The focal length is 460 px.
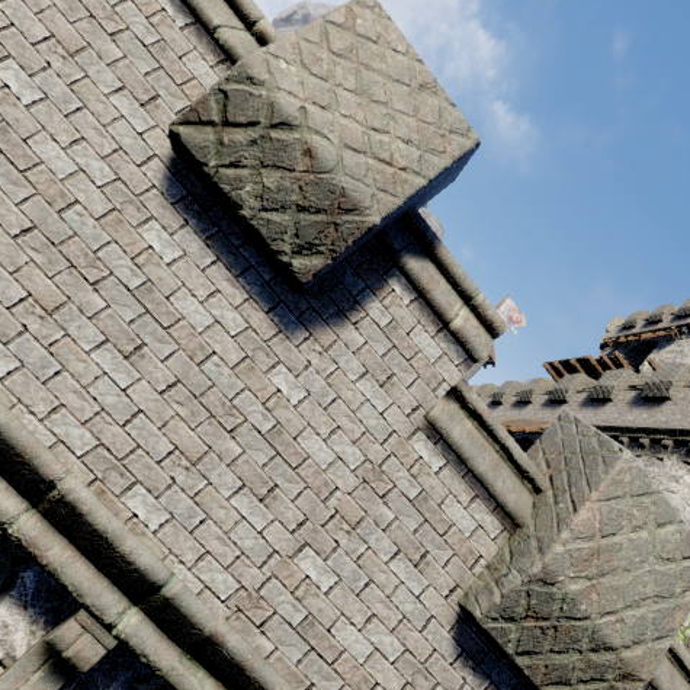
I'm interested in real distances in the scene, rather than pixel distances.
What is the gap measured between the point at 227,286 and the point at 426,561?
2.58 meters

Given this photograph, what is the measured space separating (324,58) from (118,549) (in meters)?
3.51

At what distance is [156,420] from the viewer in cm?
323

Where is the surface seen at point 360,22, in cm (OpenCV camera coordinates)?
(13, -231, 340)

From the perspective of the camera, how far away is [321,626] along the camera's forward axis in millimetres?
3316

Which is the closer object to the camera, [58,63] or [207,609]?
[207,609]

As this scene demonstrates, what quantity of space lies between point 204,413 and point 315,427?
781mm

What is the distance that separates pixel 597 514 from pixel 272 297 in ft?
9.80

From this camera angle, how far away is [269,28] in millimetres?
3820

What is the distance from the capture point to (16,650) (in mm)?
3315

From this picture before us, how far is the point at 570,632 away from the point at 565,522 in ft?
2.64

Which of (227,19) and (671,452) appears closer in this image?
(227,19)

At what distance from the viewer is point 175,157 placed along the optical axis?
11.5 feet

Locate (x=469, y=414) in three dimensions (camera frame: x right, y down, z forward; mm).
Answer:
(1082, 600, 3869)

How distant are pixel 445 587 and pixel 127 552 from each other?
2.29m

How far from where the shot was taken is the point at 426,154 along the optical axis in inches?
133

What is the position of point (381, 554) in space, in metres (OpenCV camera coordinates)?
(0.29, 1.59, 3.48)

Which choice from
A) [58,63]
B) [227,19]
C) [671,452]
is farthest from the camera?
[671,452]

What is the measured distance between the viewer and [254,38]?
3.85 metres

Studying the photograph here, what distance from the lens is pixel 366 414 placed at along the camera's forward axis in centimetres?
356

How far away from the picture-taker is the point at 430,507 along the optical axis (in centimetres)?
362

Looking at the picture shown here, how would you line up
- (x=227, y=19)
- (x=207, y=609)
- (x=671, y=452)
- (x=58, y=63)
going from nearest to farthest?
(x=207, y=609)
(x=58, y=63)
(x=227, y=19)
(x=671, y=452)
